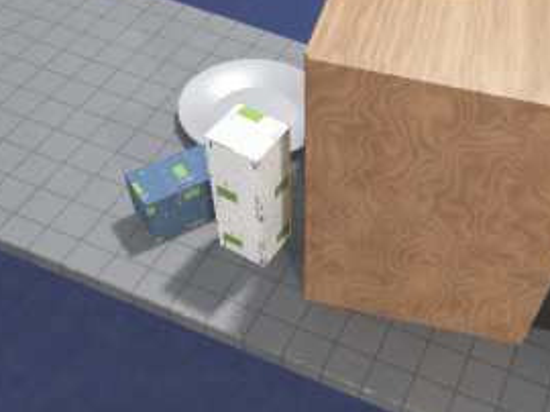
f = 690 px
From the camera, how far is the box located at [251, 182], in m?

Approximately 0.781 meters.

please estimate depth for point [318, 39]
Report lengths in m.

I'd say 0.604 meters.

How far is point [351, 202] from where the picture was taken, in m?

Looks like 0.702 meters.

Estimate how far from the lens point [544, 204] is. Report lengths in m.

Roughly 0.625 meters.

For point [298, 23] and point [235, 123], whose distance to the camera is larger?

The more distant is point [298, 23].

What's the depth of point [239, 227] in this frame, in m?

0.861 meters.

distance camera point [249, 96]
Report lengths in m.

Its depth is about 1.104 meters.

